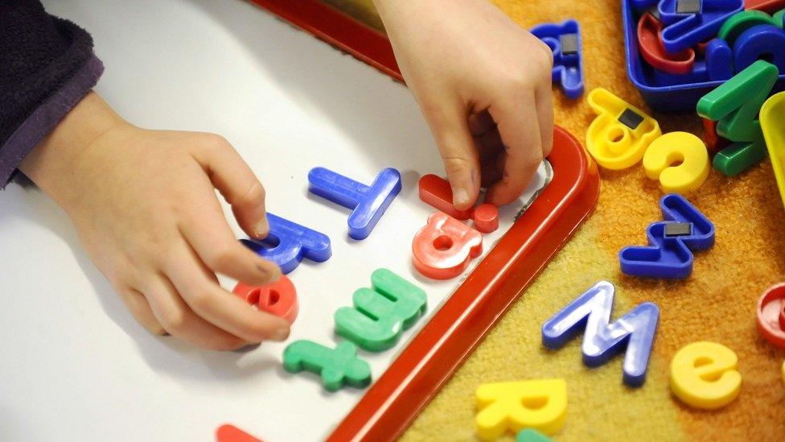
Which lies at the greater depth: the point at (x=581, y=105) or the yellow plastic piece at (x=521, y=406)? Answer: The point at (x=581, y=105)
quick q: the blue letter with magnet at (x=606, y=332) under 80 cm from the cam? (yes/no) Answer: Yes
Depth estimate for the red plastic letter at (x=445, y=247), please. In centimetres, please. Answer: Roughly 50.7 cm
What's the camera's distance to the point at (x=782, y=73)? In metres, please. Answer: Roughly 0.527 m
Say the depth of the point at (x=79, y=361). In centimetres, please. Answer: Roughly 49.3 cm
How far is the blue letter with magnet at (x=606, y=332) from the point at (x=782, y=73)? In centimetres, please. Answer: Roughly 14.0 cm
